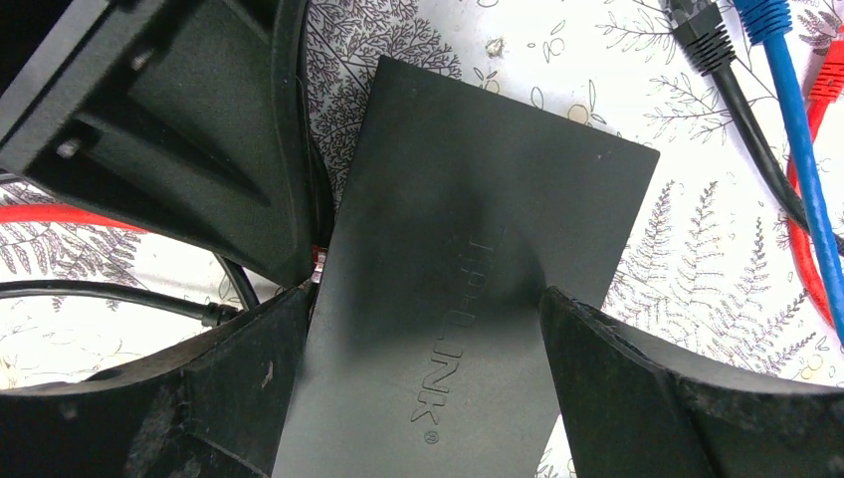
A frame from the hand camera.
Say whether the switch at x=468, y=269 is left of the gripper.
nope
